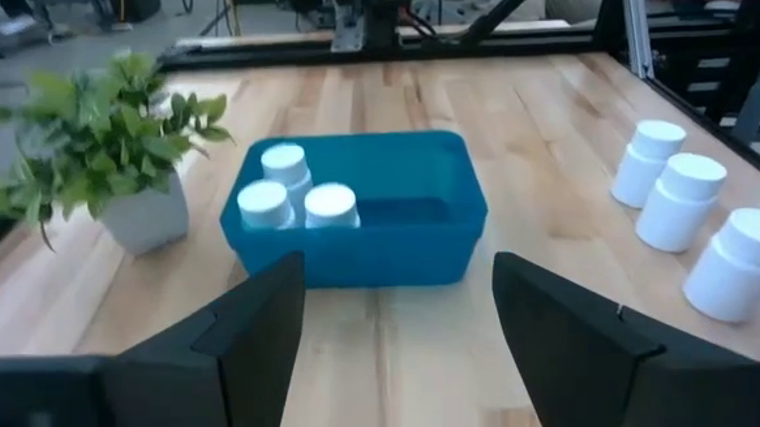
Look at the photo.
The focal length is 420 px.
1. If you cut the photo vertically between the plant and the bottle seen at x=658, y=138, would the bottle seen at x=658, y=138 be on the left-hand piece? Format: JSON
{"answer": "no"}
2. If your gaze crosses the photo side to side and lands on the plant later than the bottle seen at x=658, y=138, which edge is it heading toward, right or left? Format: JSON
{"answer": "left"}
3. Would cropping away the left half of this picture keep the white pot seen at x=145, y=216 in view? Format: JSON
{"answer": "no"}
